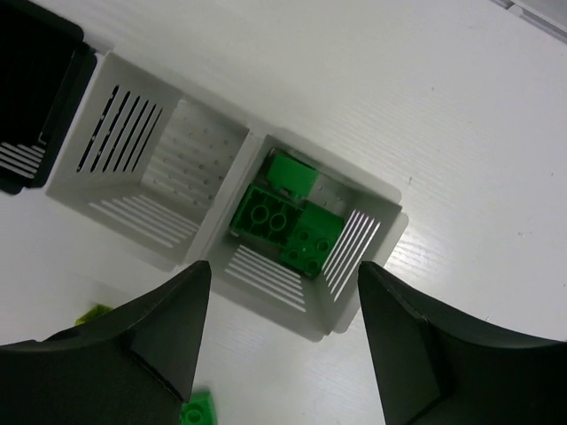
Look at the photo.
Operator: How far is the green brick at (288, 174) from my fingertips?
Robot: That's about 10.2 cm.
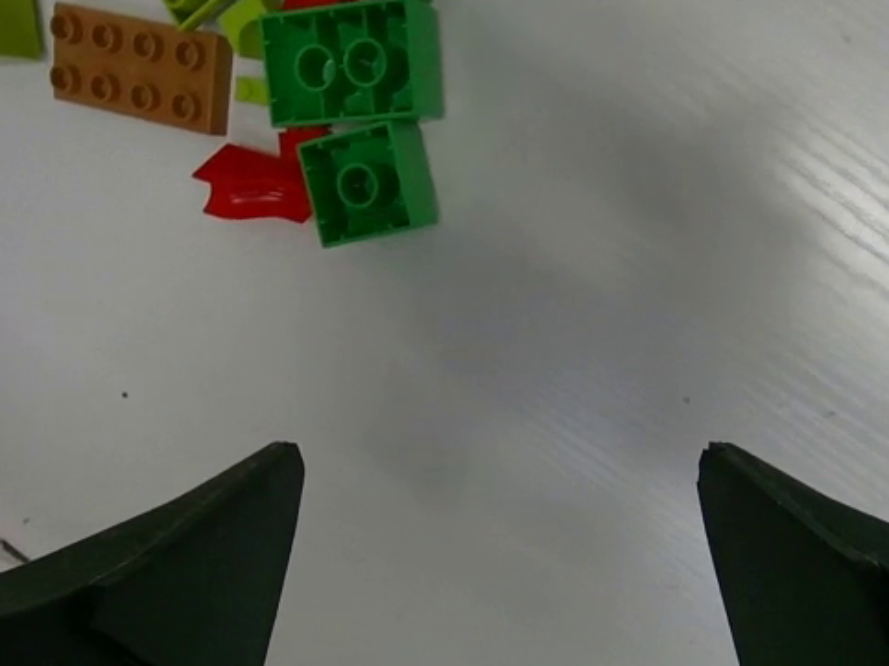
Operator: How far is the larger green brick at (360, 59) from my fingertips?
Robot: That's about 12.7 cm.
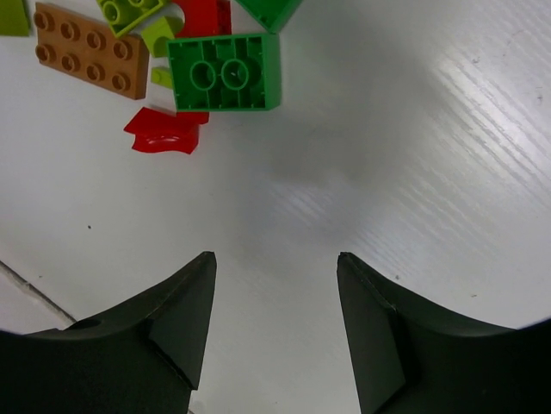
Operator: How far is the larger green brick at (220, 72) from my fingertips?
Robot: That's about 8.9 cm.
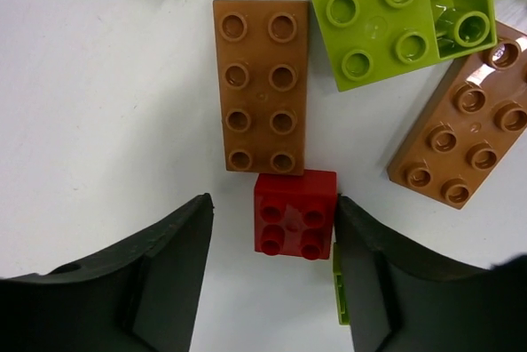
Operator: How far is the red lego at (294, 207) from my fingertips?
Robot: That's about 1.9 cm.
